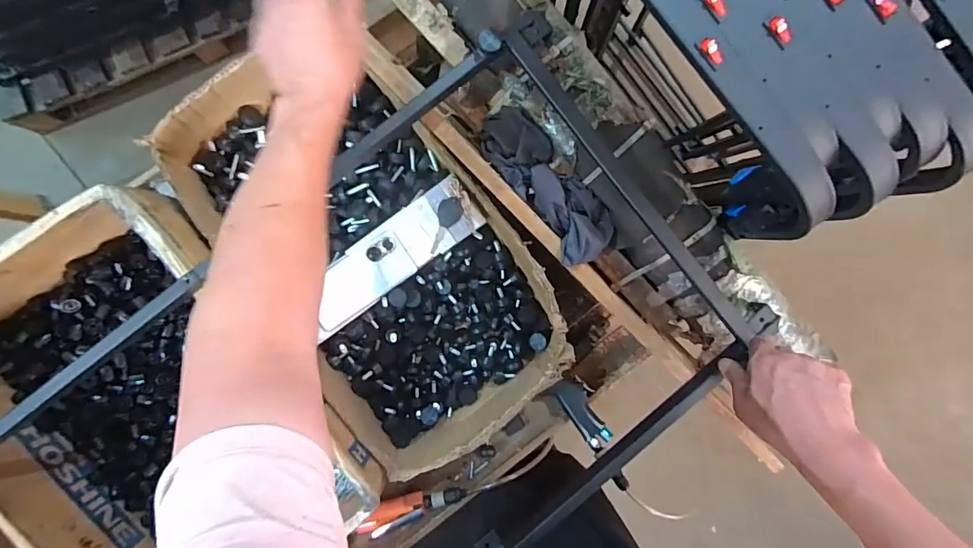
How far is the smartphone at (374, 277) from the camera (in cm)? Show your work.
Edge pixels: (319, 324), (410, 255)
True size across the line of sight: about 16.5 cm
Apparent size = sqrt((410 - 319)^2 + (324 - 255)^2) = 114 px
Focal length: about 460 px
Distance from the camera = focal length * true size / apparent size = 460 * 16.5 / 114 = 66.6 cm
